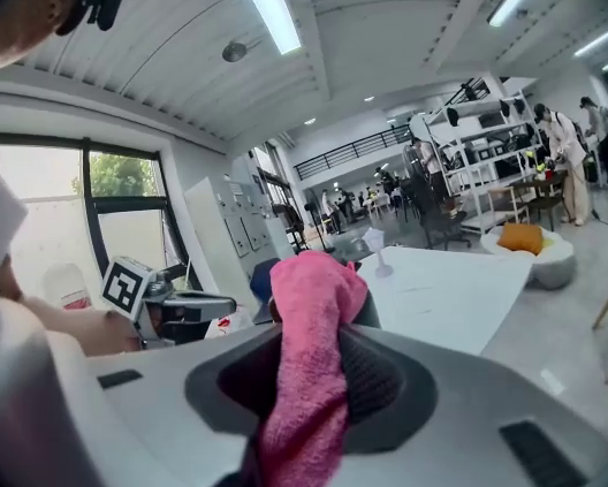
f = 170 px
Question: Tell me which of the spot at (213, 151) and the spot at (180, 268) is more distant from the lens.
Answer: the spot at (213, 151)

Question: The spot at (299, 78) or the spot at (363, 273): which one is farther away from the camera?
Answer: the spot at (299, 78)

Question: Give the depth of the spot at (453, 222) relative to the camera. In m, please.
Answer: 1.82 m

